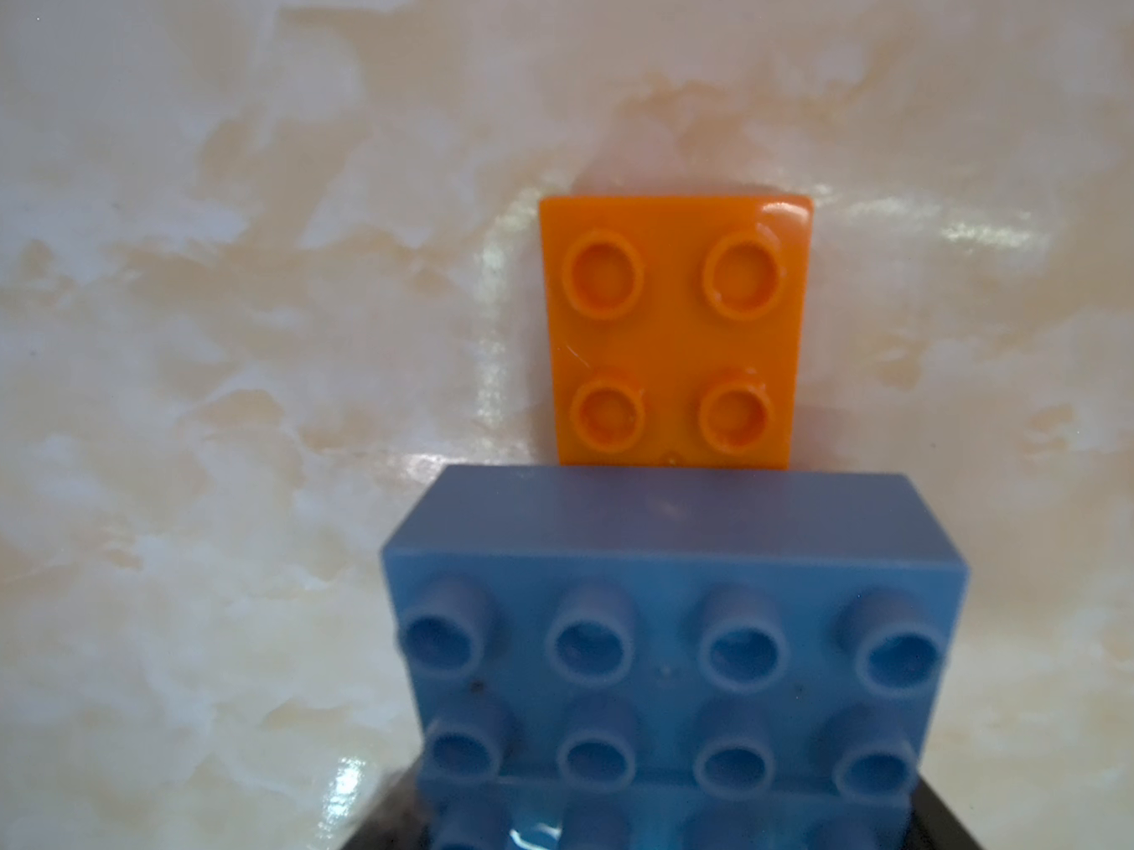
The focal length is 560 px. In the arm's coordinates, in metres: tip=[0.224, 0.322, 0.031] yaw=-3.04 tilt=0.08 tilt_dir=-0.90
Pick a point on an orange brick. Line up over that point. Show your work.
Orange brick: pixel (623, 302)
Going straight down, the gripper lands at: (652, 670)
Gap right in the picture: about -0.004 m
Gap up in the picture: about 0.072 m
Picture right, in the arm's axes = (cos(yaw), sin(yaw)) = (cos(-3.04), sin(-3.04)) = (-0.995, -0.101)
Picture up, in the arm's axes = (-sin(yaw), cos(yaw)) = (0.101, -0.995)
Move = gap right * picture right + gap up * picture up = -0.004 * (-0.995, -0.101) + 0.072 * (0.101, -0.995) = (0.011, -0.071) m
Goal = tip + move = (0.224, 0.322) + (0.011, -0.071) = (0.235, 0.251) m
Length of the move = sqrt(0.011^2 + (-0.071)^2) = 0.072 m
Already lined up (within 0.02 m)? 0.072 >= 0.02, so no
